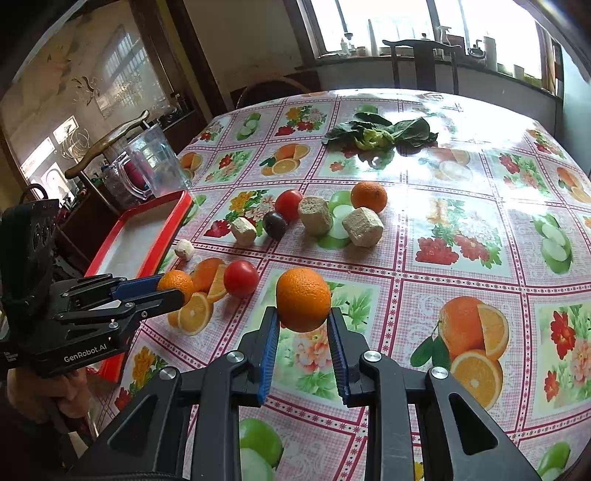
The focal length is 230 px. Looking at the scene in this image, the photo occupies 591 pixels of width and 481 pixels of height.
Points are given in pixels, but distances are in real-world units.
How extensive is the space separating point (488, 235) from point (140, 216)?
0.545 metres

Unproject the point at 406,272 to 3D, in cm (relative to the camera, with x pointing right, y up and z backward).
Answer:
(8.7, -1.4, -17.3)

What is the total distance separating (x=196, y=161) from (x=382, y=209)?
0.412m

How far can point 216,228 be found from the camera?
279mm

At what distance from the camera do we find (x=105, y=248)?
320mm

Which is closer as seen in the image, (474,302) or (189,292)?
(474,302)

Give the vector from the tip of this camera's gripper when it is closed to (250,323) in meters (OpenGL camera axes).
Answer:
(-0.043, -0.020, -0.052)

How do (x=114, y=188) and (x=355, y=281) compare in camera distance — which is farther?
(x=114, y=188)

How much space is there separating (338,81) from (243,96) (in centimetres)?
80.4

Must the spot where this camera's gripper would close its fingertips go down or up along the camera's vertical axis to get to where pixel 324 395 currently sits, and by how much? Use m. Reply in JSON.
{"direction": "down", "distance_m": 0.057}

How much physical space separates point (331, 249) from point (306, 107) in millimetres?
350

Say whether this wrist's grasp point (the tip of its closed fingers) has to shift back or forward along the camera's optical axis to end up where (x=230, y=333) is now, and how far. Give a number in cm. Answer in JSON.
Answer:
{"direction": "forward", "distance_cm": 5.0}

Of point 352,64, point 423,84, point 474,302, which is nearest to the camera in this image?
point 474,302

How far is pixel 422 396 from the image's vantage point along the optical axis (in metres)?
0.062

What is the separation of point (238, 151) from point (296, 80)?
4.503 feet

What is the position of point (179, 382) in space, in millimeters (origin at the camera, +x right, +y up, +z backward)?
(-43, -45, -63)

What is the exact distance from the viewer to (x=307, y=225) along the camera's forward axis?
0.710 ft

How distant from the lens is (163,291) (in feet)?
0.500

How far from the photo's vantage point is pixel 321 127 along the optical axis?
36.1cm

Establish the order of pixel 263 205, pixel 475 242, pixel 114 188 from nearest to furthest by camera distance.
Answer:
pixel 475 242 < pixel 263 205 < pixel 114 188

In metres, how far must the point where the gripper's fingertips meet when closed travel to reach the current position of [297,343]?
0.043

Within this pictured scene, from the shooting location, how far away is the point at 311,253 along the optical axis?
21.2 cm

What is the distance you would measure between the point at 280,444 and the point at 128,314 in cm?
13.5

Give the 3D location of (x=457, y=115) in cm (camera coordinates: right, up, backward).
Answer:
(28.3, 25.1, -27.9)

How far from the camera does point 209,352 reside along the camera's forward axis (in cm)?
17.0

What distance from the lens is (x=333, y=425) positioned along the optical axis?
11.6 cm
